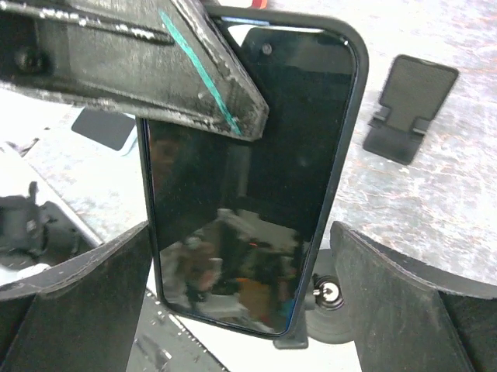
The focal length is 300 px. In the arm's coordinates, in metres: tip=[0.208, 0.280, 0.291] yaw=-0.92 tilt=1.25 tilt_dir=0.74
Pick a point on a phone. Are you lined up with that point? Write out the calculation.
Phone: at (238, 208)
Going straight down, the gripper lands at: (243, 228)
Gap right in the image ≈ 0.005 m
Gap up in the image ≈ 0.002 m
Image right, in the arm's axes = (cos(yaw), sin(yaw)) = (cos(-0.92), sin(-0.92)) = (0.606, -0.796)
Image up, in the arm's axes = (-sin(yaw), cos(yaw)) = (0.796, 0.606)
Move = gap right × image right + gap up × image up = 0.005 × (0.606, -0.796) + 0.002 × (0.796, 0.606) = (0.005, -0.003) m
Goal = tip + move = (0.208, 0.280) + (0.005, -0.003) = (0.213, 0.277) m
Distance to move = √(0.005² + (-0.003)²) = 0.006 m
Lined up (within 0.02 m)? 0.006 < 0.02, so yes
